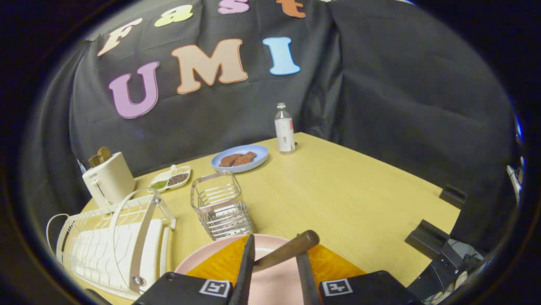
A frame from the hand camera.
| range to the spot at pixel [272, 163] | 577 mm |
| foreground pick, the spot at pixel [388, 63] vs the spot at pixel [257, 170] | the spot at pixel [257, 170] |
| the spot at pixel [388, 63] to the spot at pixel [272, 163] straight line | 941 mm |
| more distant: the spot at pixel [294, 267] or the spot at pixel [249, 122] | the spot at pixel [249, 122] |
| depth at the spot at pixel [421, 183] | 278 mm |
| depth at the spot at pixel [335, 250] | 203 mm |
